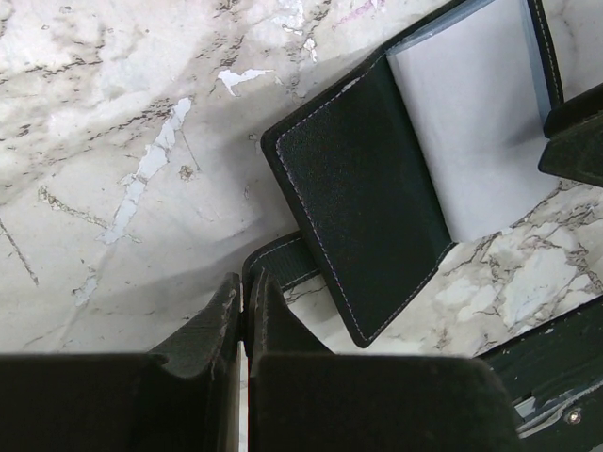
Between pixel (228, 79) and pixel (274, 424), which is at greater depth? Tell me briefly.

Pixel (228, 79) is farther.

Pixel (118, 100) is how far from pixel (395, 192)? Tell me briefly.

About 0.114 m.

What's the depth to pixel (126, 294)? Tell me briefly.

Depth: 0.154 m.

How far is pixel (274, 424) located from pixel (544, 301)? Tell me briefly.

roughly 0.271 m

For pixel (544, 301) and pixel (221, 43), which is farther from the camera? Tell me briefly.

Pixel (544, 301) is further.

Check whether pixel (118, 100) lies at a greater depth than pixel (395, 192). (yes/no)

No

